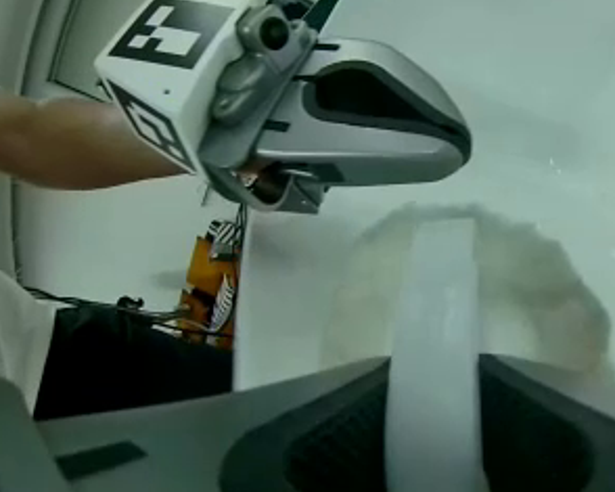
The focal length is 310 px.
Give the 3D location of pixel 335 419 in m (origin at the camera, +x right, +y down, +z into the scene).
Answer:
(0.004, 0.041, 0.075)

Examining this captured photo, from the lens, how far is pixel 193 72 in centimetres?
14.9

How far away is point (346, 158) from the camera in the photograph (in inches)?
5.93

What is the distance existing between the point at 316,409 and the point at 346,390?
0.036 feet

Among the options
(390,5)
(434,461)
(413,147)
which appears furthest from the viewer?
(390,5)

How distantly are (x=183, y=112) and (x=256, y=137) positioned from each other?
1.48 inches

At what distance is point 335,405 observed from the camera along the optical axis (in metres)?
0.08

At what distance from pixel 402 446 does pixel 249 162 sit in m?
0.15

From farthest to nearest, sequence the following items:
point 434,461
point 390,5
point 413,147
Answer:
point 390,5, point 413,147, point 434,461

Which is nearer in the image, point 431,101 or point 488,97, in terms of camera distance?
point 431,101

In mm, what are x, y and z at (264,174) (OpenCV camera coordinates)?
(-28, -44, 207)

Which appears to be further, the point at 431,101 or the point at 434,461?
the point at 431,101

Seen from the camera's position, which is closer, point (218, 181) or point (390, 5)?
point (218, 181)

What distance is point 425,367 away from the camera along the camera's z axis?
0.09 m

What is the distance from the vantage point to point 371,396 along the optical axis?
0.09 meters

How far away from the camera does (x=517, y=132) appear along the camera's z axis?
41.3cm

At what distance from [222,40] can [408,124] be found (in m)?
0.11

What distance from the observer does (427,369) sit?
9.0 centimetres

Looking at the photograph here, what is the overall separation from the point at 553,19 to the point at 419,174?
509 millimetres

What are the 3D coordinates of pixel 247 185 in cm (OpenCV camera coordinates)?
(-3.6, -3.5, 19.8)

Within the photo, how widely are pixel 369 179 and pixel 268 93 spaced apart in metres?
0.07

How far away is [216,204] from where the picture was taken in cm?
276.8

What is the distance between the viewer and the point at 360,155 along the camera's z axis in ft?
0.48
